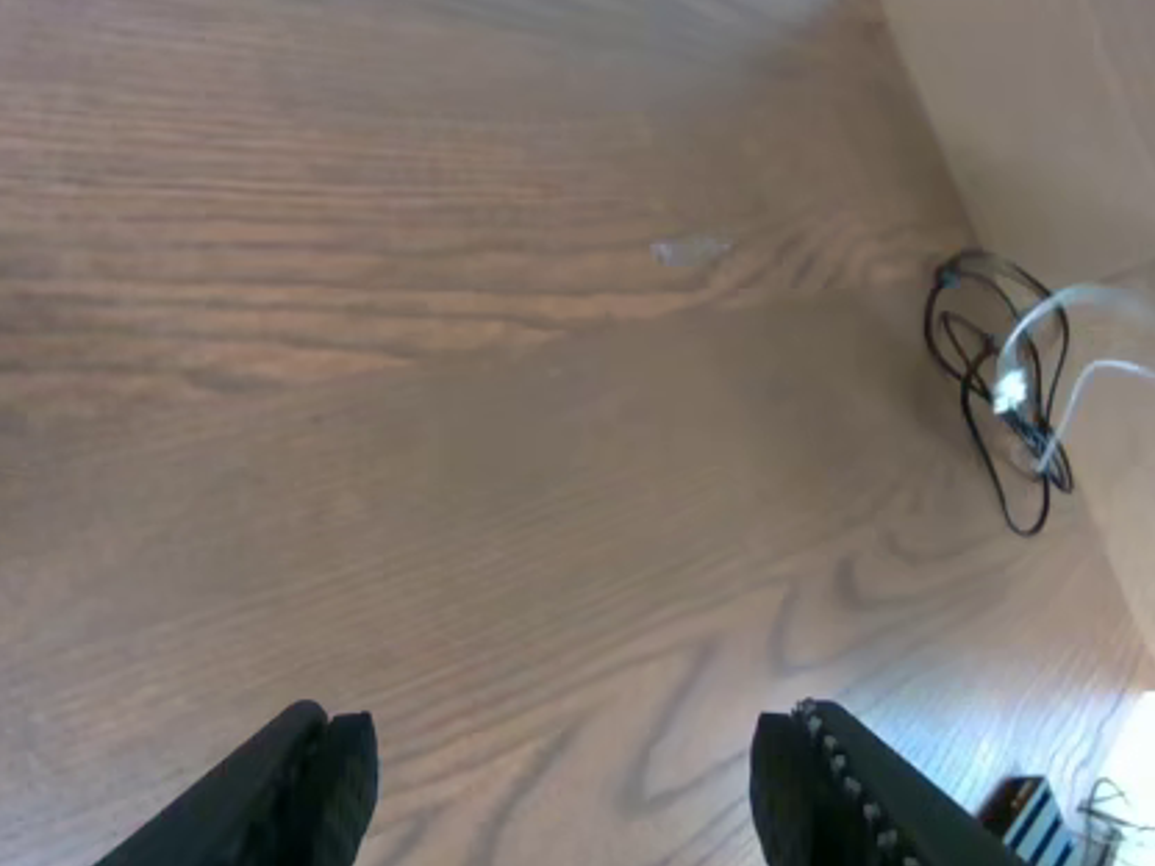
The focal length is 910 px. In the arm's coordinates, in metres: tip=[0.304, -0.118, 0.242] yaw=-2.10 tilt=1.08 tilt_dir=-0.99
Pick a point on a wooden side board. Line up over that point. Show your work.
Wooden side board: pixel (570, 548)
Going straight down, the gripper lands at: (26, 822)
Offset right in the picture ≈ 0.209 m
Offset up in the picture ≈ 0.132 m
Picture right, in the arm's axes = (cos(yaw), sin(yaw)) = (cos(-2.10), sin(-2.10)) = (-0.505, -0.863)
Picture up, in the arm's axes = (-sin(yaw), cos(yaw)) = (0.863, -0.505)
Move = offset right × picture right + offset up × picture up = 0.209 × (-0.505, -0.863) + 0.132 × (0.863, -0.505) = (0.008, -0.247) m
Goal = tip + move = (0.304, -0.118) + (0.008, -0.247) = (0.312, -0.365) m
Distance to move = √(0.008² + (-0.247)²) = 0.247 m
Already lined up (within 0.02 m)? 0.247 ≥ 0.02, so no
